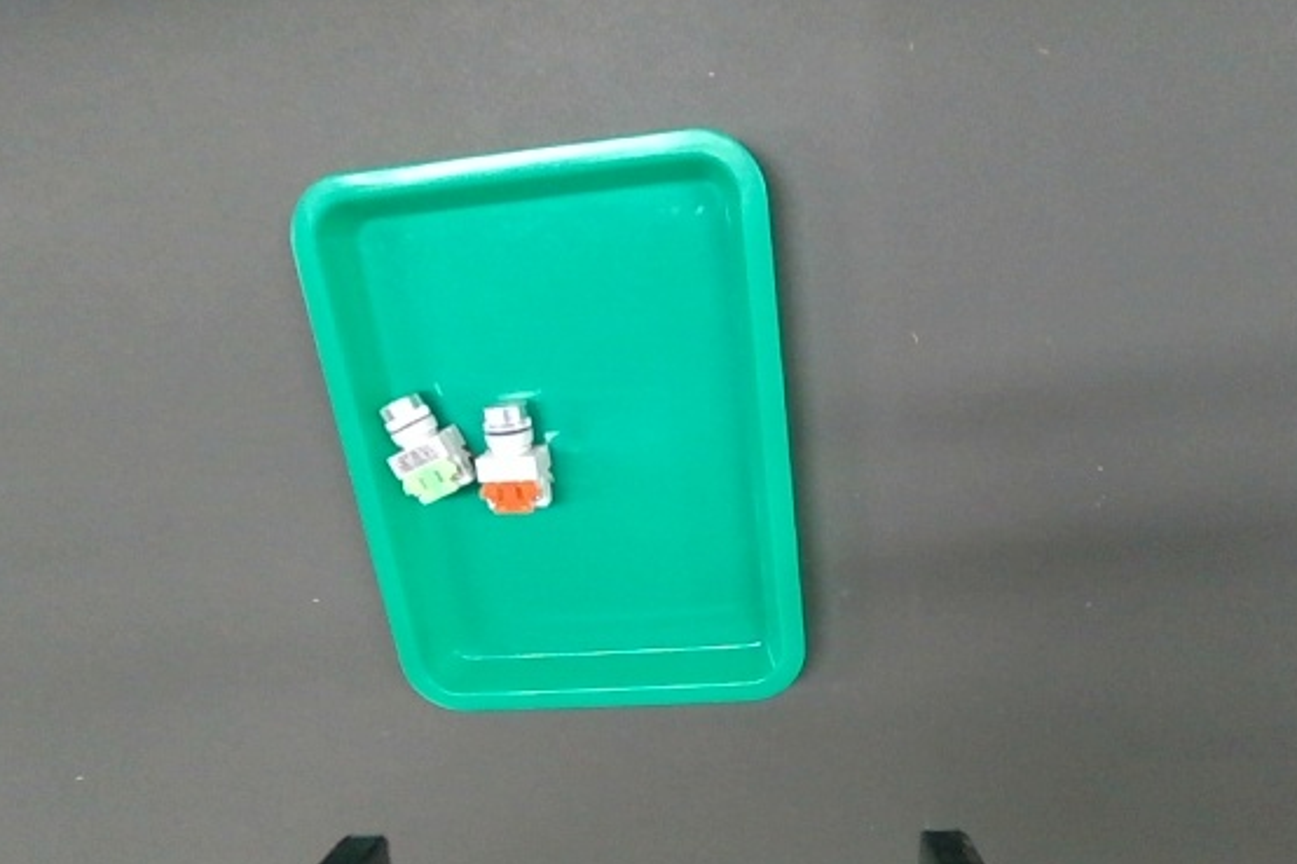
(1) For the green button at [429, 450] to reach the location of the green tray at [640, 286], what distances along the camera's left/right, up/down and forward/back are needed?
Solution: right 12.7 cm / up 9.0 cm / back 2.6 cm
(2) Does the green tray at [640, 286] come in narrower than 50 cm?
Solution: yes
